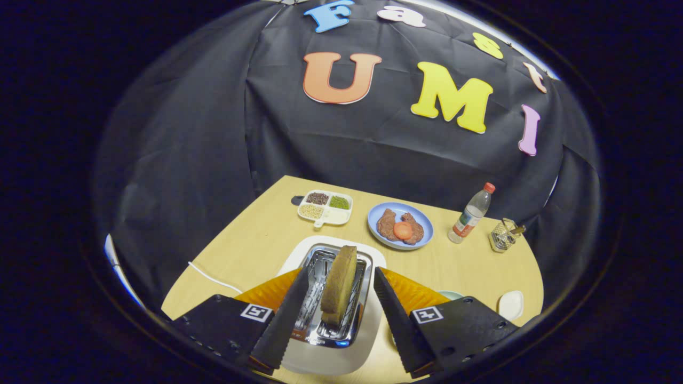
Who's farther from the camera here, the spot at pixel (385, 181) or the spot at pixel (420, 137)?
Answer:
The spot at pixel (385, 181)
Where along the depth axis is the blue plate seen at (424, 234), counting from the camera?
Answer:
18.3 in
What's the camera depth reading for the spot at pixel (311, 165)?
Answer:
29.1 in
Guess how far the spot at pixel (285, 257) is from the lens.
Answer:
14.0 in
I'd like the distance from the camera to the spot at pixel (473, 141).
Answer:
22.2 in
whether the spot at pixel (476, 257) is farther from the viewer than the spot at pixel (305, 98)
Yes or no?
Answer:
No
